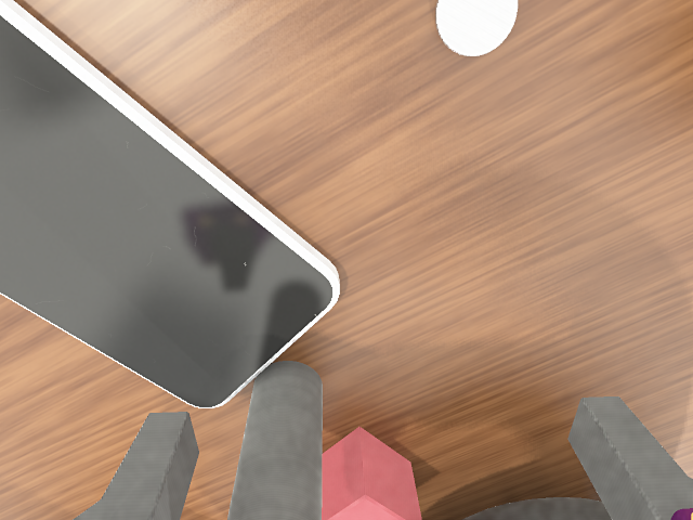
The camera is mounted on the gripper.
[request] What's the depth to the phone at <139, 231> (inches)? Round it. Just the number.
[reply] 5
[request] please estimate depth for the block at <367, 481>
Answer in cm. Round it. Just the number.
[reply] 15
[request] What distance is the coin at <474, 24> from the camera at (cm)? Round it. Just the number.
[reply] 11
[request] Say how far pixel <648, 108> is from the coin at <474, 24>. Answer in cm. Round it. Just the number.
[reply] 5
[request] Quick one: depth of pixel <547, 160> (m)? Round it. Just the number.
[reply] 0.13
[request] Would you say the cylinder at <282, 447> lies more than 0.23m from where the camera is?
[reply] Nope
